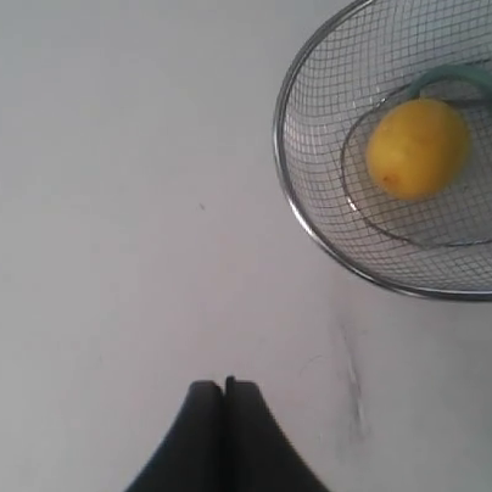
Prompt: How wide is the lemon, so I know how far to open the claw? A rough figure will do.
Response: 6 centimeters

Prompt: Need depth of the lemon from the camera. A rough figure will do.
Response: 36 centimeters

